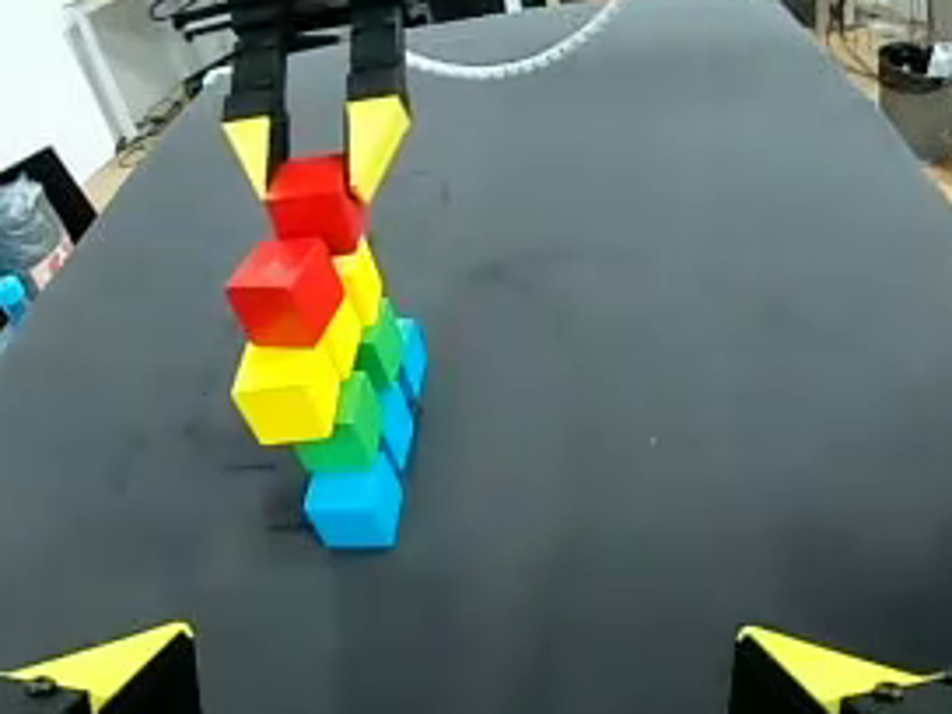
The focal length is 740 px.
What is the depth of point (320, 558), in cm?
31.2
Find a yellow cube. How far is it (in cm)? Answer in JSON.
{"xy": [362, 274], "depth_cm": 31.7}
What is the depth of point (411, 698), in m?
0.257
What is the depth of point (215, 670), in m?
0.278
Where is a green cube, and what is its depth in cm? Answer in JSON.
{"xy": [351, 442], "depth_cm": 29.0}
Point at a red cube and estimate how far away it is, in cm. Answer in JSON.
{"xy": [281, 292], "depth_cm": 25.5}
